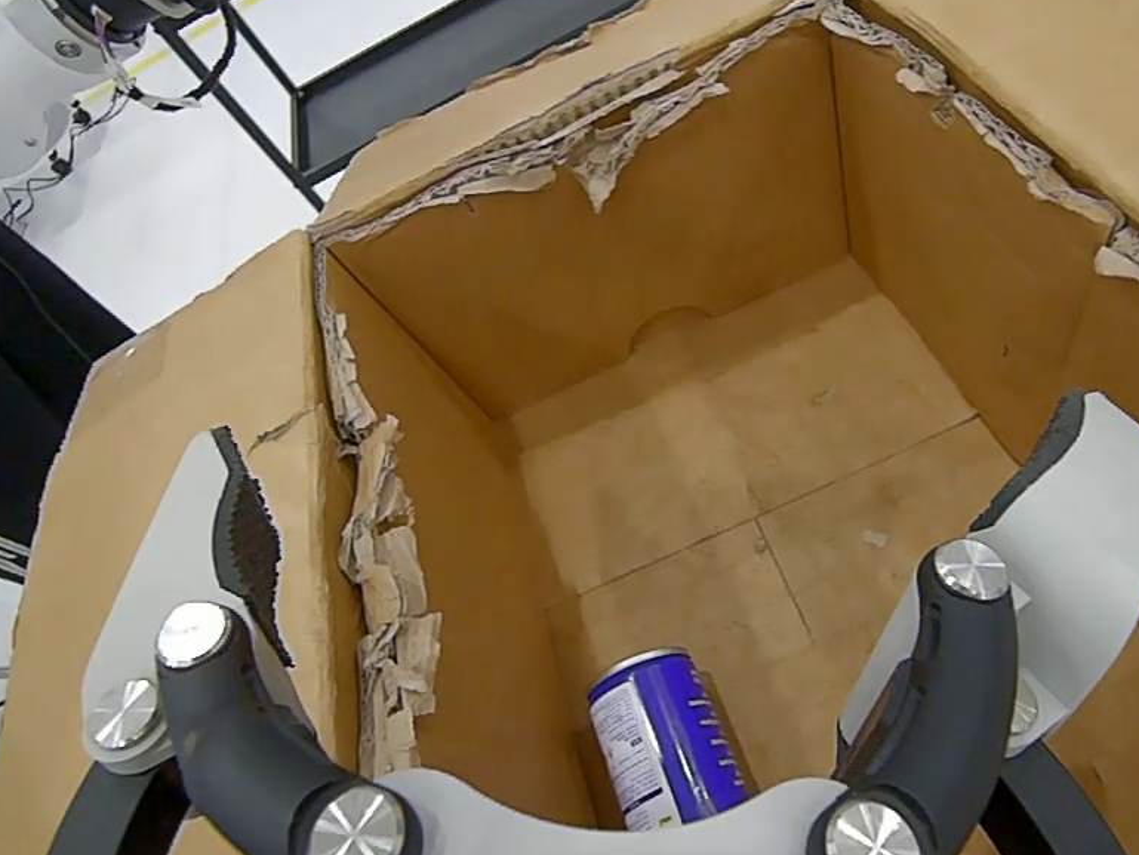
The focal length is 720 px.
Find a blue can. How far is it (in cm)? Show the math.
Pixel: (670, 731)
Endpoints: (604, 763), (720, 717)
Size in pixels = √((720 − 604)² + (763 − 717)²) = 125 px
True size ≈ 4.4 cm
Distance from the camera = focal length × true size / size in pixels = 720 × 4.4 / 125 = 25.3 cm
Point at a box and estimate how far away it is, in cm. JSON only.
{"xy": [951, 223], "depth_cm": 25.1}
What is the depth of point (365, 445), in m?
0.23
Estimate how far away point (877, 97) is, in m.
0.26
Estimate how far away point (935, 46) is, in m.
0.22
